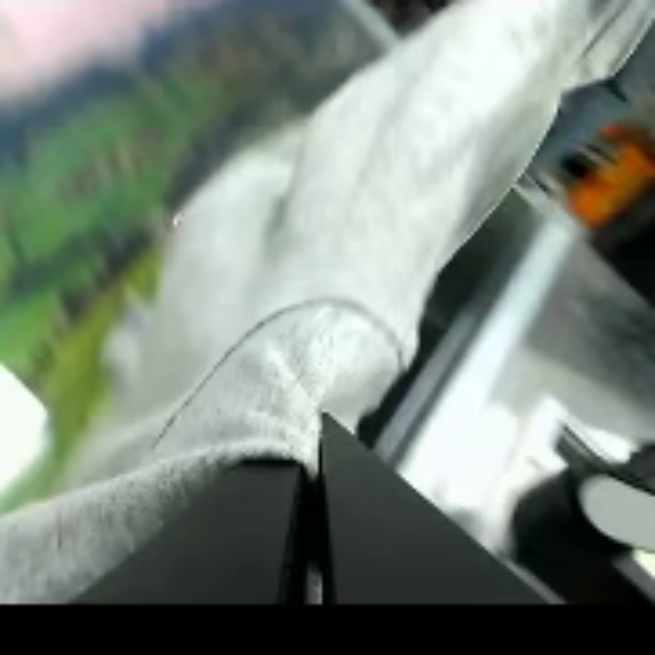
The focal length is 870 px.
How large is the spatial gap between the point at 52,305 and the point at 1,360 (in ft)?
0.221

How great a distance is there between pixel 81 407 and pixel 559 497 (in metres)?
0.417

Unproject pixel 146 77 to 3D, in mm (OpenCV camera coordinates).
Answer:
(-187, -259, 892)

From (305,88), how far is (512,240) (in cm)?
32.4

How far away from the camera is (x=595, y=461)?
0.940 m

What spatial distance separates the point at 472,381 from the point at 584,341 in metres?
0.227

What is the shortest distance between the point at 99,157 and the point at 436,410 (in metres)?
0.409

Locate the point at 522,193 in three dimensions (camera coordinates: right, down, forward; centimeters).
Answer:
(26.7, -18.4, 119.4)

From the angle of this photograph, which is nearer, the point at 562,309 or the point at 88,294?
the point at 88,294

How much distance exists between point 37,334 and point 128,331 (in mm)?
77

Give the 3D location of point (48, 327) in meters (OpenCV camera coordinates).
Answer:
(-0.222, 0.000, 0.688)

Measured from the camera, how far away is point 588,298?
1140mm

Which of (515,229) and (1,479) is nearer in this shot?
(1,479)

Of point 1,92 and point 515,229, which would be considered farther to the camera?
point 515,229

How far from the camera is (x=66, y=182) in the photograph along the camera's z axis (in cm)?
76.5

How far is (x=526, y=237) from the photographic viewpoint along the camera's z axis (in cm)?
114.0

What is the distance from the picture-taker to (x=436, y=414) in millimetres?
872

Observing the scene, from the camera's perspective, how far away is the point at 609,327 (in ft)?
3.706

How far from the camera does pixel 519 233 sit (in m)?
1.134

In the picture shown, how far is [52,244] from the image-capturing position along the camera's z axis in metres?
0.727

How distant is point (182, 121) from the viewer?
89.0 centimetres
